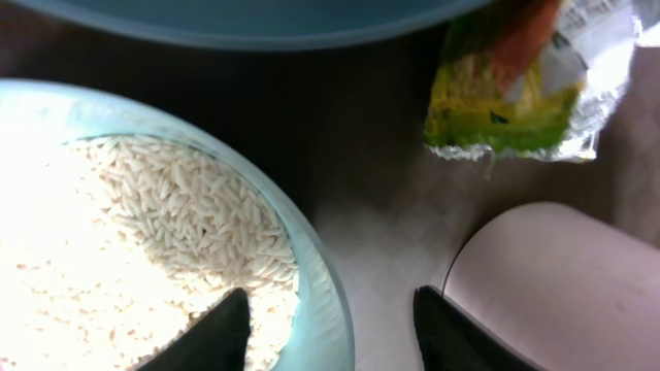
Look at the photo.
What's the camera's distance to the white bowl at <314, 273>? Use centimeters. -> 11
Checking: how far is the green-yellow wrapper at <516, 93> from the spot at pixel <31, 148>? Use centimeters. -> 12
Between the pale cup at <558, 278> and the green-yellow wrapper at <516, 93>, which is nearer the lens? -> green-yellow wrapper
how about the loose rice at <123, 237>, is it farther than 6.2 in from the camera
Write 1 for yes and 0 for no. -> 0
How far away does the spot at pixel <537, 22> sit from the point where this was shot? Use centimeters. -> 6
